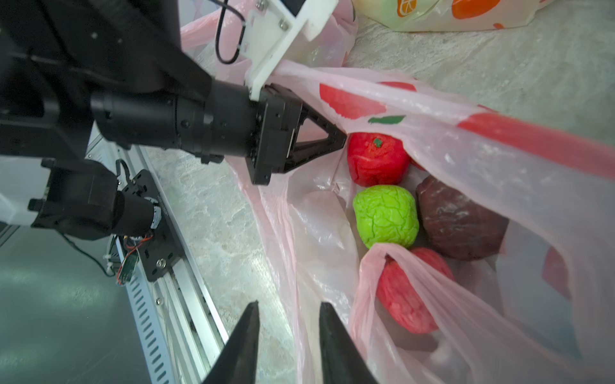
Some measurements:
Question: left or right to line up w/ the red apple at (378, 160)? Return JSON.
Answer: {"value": "right"}

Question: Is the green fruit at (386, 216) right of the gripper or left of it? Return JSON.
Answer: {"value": "right"}

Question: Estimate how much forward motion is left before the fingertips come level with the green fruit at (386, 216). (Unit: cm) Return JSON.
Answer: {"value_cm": 10.6}

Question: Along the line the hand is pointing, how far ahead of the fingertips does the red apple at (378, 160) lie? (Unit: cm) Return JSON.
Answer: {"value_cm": 14.5}

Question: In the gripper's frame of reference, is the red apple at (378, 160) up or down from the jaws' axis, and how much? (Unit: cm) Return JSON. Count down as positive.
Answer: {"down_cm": -1.7}

